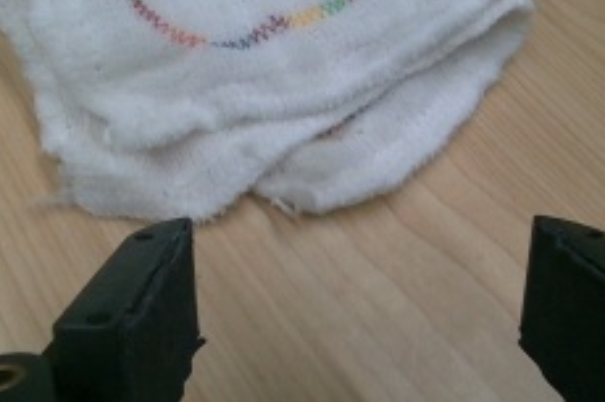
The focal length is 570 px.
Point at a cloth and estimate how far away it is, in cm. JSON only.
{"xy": [264, 43], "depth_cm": 15.7}
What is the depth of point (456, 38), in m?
0.18
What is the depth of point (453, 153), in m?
0.17
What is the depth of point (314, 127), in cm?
15.9
